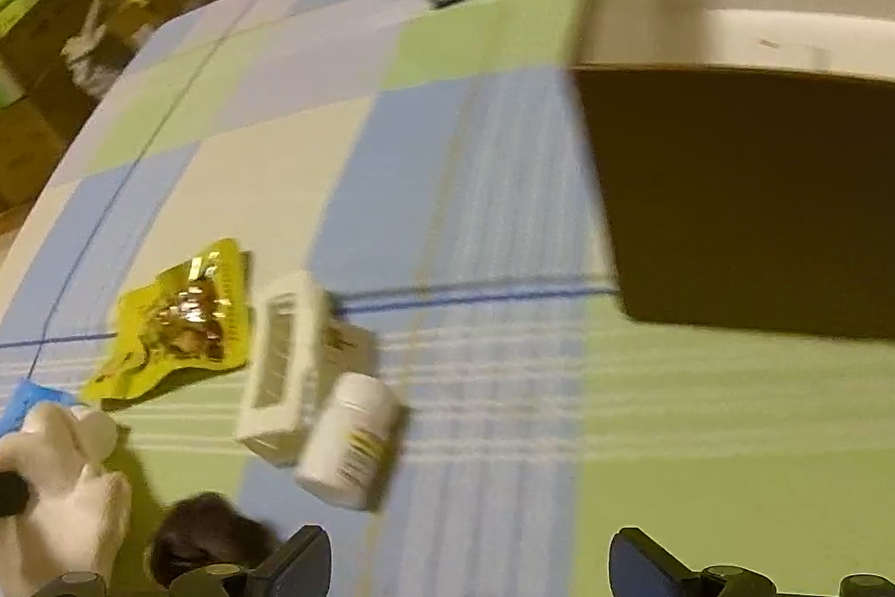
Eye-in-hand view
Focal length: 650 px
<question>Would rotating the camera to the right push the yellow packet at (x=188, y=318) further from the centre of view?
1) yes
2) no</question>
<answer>1</answer>
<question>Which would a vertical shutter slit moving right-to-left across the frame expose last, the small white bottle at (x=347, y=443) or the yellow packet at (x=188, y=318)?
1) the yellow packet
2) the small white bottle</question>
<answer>1</answer>
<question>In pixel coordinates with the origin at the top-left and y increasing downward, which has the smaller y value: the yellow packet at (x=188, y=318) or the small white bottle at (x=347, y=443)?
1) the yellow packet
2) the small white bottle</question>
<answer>1</answer>
